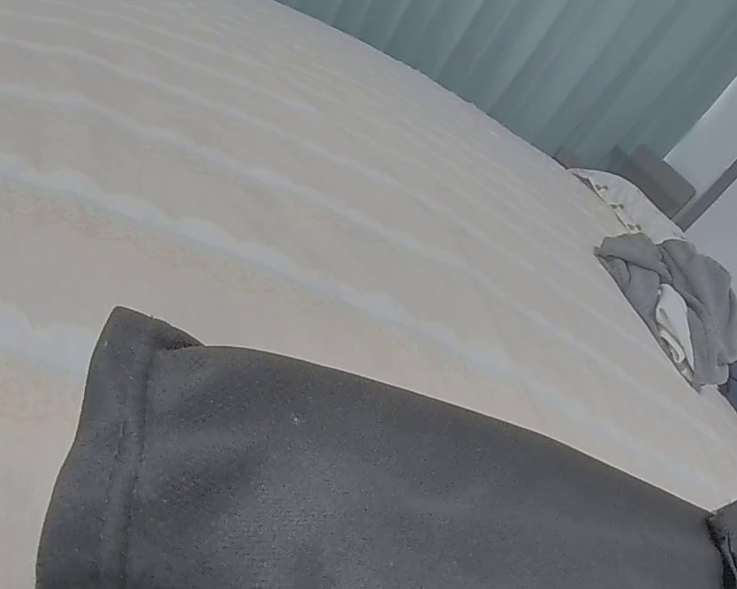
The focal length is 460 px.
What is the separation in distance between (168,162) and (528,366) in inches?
8.31

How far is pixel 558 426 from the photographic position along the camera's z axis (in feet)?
0.770

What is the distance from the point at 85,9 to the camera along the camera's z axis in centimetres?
35.0

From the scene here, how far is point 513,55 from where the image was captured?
150.4cm

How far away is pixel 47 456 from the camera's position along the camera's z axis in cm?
7.9

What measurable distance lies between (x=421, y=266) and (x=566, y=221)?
0.521 metres

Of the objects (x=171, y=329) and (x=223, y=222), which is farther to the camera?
(x=223, y=222)

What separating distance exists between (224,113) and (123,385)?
0.231m

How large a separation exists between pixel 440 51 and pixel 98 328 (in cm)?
159.8

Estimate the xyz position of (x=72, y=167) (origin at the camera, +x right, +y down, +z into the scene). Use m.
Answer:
(-0.112, -0.058, 0.161)

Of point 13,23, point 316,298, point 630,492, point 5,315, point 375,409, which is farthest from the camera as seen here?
point 13,23

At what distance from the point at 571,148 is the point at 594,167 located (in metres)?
0.141

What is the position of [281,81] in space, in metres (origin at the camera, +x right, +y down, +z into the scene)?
(-0.067, -0.192, 0.407)

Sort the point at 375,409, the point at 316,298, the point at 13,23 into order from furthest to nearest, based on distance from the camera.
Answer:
the point at 13,23 → the point at 316,298 → the point at 375,409

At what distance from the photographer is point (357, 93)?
536 mm

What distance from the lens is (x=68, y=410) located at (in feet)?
0.296

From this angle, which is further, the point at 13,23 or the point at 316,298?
the point at 13,23

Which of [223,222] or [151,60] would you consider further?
[151,60]

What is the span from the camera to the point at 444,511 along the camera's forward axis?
129 mm

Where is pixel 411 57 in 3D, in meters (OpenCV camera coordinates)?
(0.165, -0.742, 1.475)

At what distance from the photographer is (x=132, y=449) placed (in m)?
0.084

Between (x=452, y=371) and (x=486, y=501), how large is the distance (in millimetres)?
69

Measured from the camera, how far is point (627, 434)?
294mm
